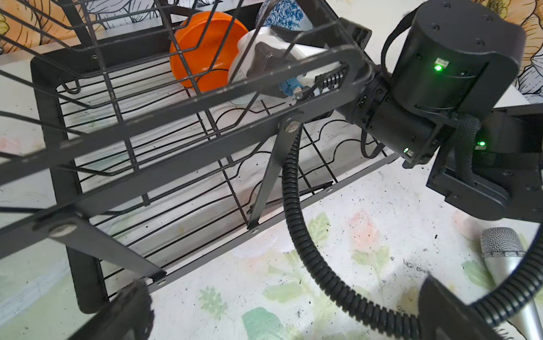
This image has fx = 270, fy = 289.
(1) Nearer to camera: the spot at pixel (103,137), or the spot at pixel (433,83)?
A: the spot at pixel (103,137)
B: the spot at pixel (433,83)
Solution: A: the spot at pixel (103,137)
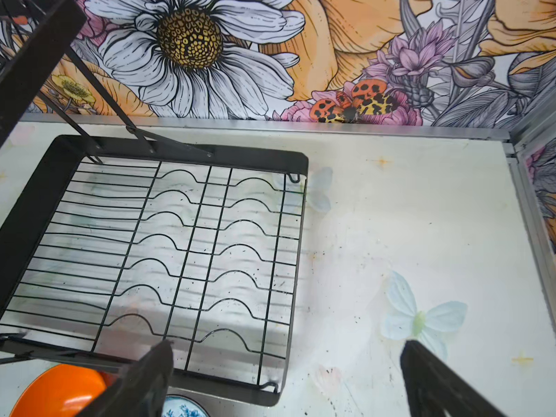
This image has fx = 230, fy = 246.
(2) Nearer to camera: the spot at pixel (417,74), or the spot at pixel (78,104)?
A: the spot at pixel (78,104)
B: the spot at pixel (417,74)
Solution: B: the spot at pixel (417,74)
